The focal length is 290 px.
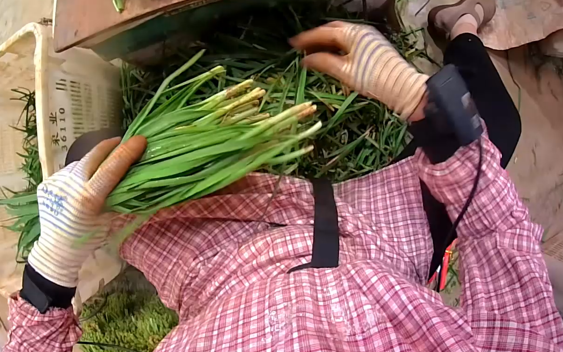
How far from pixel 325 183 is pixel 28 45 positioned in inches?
29.06

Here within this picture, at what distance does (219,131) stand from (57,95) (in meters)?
0.448

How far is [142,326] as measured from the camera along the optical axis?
61.3 cm

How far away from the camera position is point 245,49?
466 mm

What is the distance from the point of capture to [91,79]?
573 millimetres

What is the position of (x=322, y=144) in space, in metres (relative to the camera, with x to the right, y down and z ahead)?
(0.080, -0.061, 0.549)

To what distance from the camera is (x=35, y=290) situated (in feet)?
0.628

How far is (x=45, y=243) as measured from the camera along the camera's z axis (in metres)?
0.215

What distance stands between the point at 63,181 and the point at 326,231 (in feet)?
0.980

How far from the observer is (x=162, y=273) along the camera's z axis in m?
0.364

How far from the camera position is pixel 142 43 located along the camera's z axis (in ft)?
1.598

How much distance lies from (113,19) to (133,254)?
13.98 inches

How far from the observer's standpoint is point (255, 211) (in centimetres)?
39.2

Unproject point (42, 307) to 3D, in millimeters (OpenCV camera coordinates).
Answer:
(-233, 135, 188)

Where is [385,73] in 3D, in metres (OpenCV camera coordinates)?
(0.108, -0.102, 0.263)

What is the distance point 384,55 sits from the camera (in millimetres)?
262

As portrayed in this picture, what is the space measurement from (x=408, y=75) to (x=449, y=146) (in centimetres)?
8.2

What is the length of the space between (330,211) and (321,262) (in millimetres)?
86
